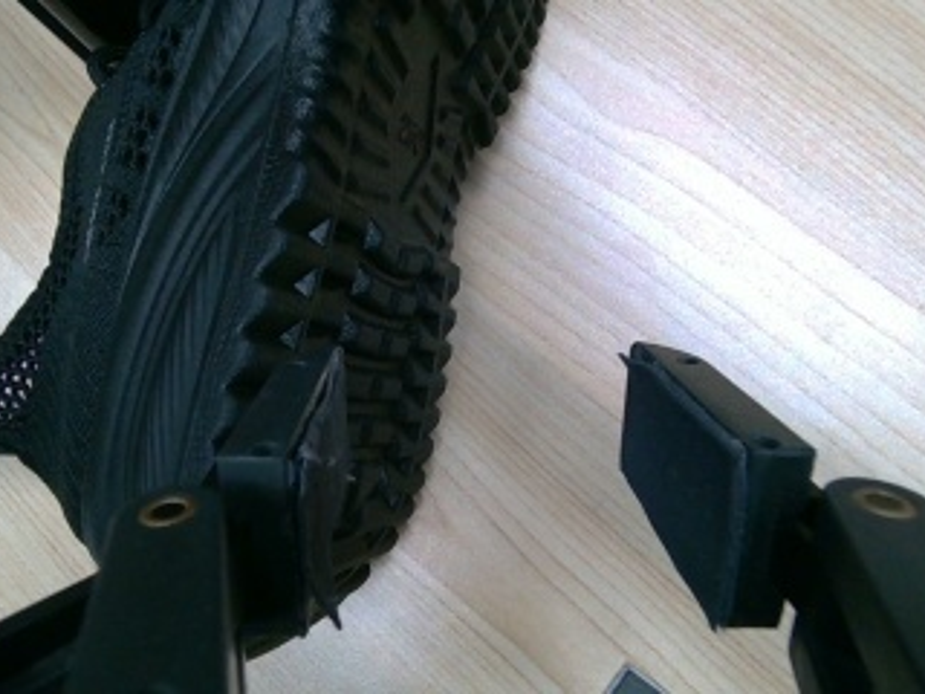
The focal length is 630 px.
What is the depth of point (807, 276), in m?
0.174
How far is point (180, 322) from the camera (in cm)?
10.6
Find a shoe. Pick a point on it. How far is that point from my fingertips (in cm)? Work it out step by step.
Where the fingertips would meet: pixel (485, 383), depth: about 11.2 cm
Shoe: pixel (290, 120), depth: about 10.7 cm
Ahead = object depth - fingertip depth = 10.7 - 11.2 = -0.5 cm
Right of the fingertips: about -3.4 cm
Down from the fingertips: about -4.5 cm
Distance = sqrt(ahead^2 + right^2 + down^2) = sqrt((-0.5)^2 + (-3.4)^2 + (-4.5)^2) = 5.7 cm
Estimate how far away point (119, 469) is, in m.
0.111
